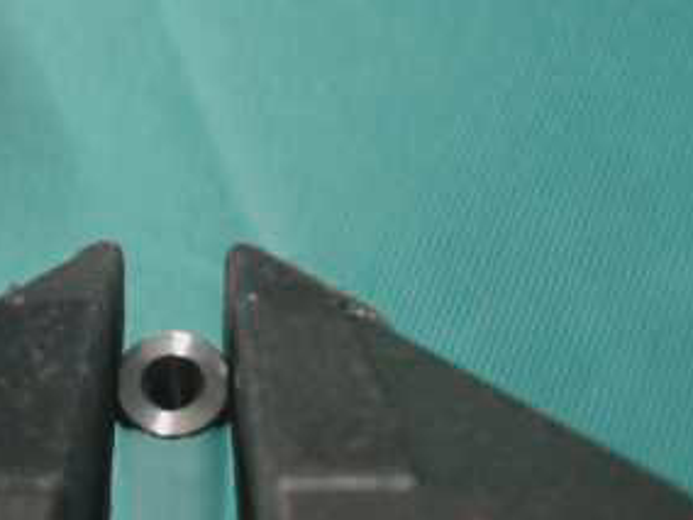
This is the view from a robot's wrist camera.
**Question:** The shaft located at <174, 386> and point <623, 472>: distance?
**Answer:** 5.5 centimeters

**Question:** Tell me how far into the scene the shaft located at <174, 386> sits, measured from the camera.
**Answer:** 14.5 centimeters

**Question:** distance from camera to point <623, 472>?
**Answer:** 10.1 centimeters

